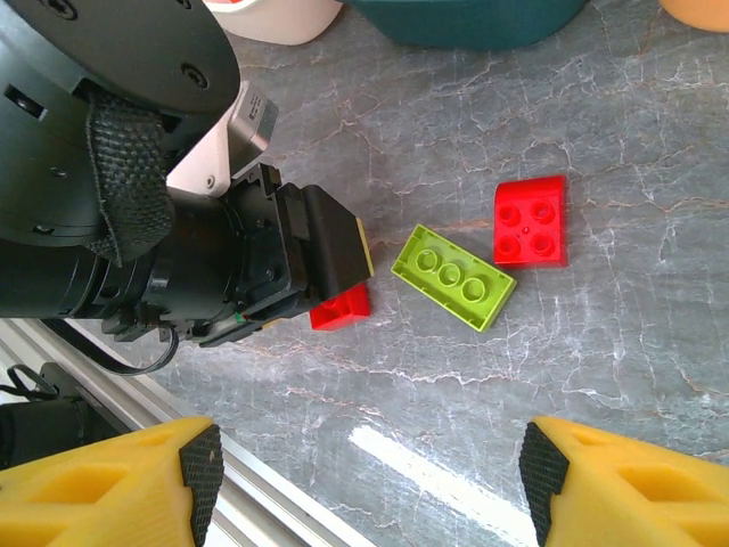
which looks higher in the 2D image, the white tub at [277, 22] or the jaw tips In the 2D image, the white tub at [277, 22] appears higher than the jaw tips.
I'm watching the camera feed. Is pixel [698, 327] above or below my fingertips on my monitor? In the frame, pixel [698, 327] is above the fingertips.
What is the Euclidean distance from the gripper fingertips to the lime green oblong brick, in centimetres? My estimate: 15.8 cm.
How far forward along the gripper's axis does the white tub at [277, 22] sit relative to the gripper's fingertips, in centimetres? Still 29.1 cm.
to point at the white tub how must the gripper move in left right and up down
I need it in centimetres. Shift it 6.6 cm to the left and 9.3 cm up.
